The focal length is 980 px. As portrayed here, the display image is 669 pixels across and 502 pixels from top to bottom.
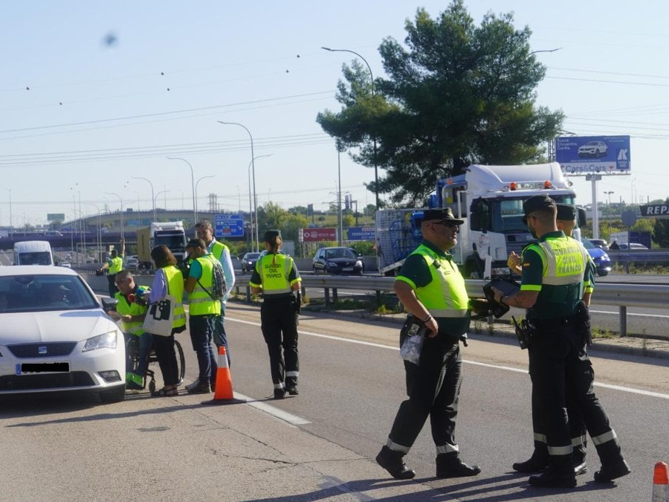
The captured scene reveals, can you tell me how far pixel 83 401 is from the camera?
417 inches

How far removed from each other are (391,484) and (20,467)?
2.83m

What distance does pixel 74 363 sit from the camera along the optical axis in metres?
9.63

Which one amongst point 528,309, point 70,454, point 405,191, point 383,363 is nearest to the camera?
point 528,309

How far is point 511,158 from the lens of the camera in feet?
145

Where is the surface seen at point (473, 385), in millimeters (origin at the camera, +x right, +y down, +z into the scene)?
(1546, 1493, 10895)

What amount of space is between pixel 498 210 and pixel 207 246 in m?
11.8

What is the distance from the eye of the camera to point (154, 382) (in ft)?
37.1

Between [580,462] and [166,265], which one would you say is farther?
[166,265]

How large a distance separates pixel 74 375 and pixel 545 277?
205 inches

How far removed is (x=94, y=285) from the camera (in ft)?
151

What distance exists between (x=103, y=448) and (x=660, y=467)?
4877 millimetres

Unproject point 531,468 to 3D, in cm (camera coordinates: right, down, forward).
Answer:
(135, 150, 677)

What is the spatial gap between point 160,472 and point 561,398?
2908 millimetres

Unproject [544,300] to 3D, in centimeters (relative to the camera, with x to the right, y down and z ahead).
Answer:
(138, 32, 643)

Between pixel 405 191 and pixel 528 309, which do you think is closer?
pixel 528 309

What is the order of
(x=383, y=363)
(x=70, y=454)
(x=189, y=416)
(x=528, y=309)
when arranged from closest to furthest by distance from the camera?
(x=528, y=309)
(x=70, y=454)
(x=189, y=416)
(x=383, y=363)

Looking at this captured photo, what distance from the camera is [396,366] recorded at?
504 inches

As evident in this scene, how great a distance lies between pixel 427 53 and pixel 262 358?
112 feet

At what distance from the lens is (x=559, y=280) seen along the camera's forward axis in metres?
6.42

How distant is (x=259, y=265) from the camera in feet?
35.2

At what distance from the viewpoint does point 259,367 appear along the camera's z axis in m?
13.5

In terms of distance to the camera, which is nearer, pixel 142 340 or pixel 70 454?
pixel 70 454
